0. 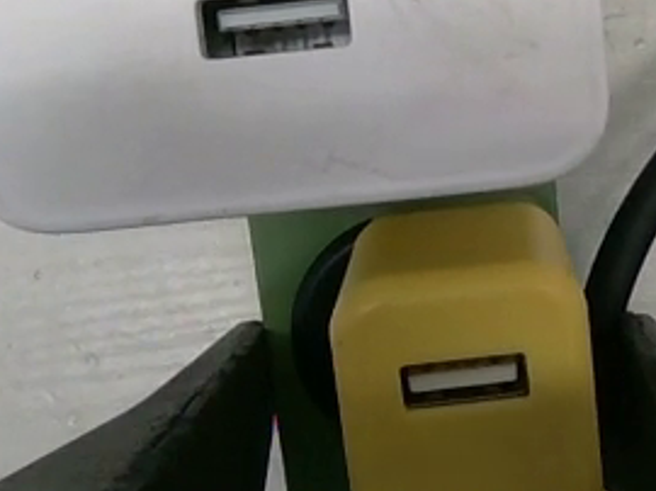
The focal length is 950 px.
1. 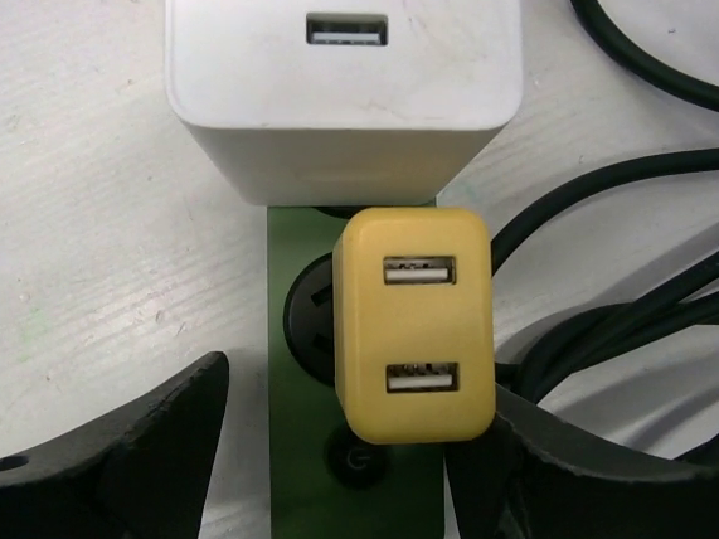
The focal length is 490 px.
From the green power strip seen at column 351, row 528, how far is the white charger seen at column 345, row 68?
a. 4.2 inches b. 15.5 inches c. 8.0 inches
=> a
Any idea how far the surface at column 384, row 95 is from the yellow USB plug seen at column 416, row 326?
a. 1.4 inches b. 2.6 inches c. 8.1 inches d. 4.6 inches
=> a
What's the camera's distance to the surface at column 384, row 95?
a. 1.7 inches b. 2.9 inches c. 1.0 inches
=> b
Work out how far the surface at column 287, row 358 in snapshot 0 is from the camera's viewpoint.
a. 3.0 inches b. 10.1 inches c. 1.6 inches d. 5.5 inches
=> d
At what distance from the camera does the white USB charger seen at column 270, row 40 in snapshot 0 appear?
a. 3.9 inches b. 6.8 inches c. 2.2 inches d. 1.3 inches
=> a
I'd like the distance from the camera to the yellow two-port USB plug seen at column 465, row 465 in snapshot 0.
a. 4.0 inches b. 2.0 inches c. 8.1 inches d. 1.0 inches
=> a
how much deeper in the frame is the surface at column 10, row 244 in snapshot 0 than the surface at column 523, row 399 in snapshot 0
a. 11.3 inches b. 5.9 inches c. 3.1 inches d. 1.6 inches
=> c
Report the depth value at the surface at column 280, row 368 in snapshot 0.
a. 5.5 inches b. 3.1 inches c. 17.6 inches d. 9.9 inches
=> a
